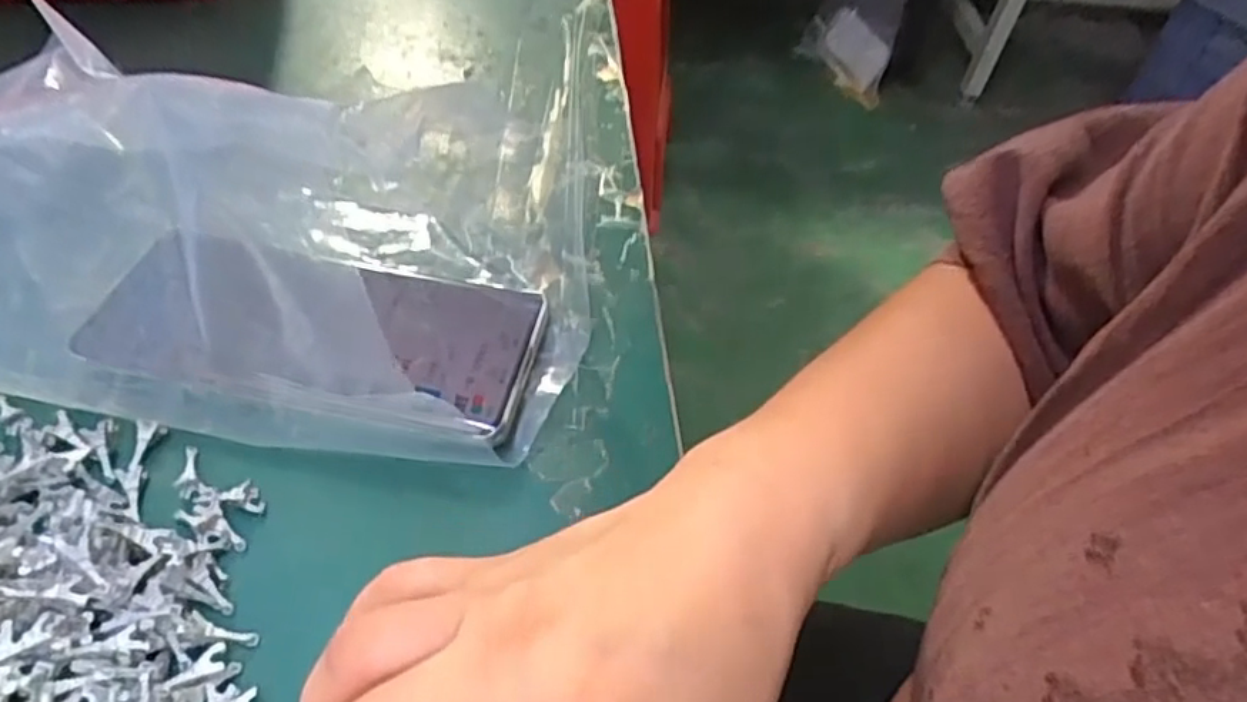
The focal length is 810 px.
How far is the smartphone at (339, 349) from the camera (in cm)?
31.3
